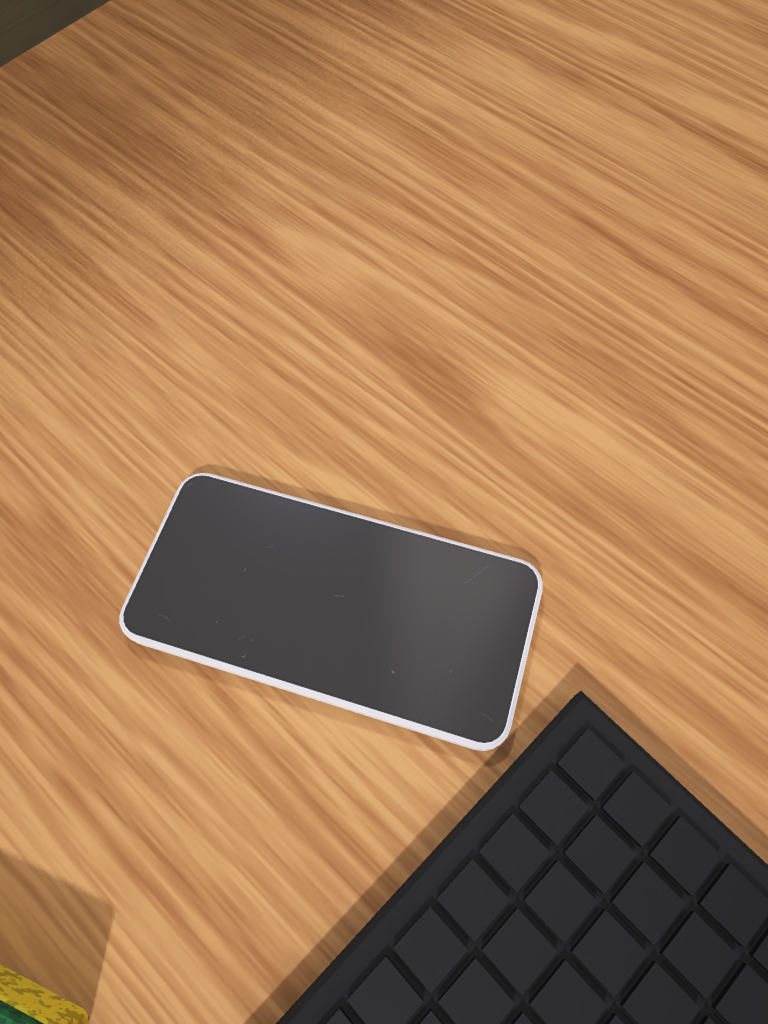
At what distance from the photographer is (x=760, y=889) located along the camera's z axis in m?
0.23

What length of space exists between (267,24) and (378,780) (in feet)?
1.39

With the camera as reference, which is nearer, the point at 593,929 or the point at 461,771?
the point at 593,929

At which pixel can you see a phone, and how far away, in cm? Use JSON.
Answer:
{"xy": [338, 609], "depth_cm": 27.0}

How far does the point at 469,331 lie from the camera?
1.086ft

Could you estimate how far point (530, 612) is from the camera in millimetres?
268

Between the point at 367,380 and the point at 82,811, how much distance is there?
20.3 cm

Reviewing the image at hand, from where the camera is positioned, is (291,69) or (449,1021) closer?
(449,1021)

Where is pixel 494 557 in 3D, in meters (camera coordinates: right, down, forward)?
(0.043, 0.018, 0.277)

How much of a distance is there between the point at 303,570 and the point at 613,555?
12.2 centimetres

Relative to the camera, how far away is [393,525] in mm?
284

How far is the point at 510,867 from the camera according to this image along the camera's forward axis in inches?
8.88

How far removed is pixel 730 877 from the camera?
0.22 m

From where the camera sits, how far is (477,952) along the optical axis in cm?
21.9

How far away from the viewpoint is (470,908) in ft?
0.73

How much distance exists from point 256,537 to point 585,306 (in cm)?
18.7

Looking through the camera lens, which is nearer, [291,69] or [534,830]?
[534,830]

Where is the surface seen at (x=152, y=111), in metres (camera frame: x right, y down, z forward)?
(-0.127, -0.220, 0.395)
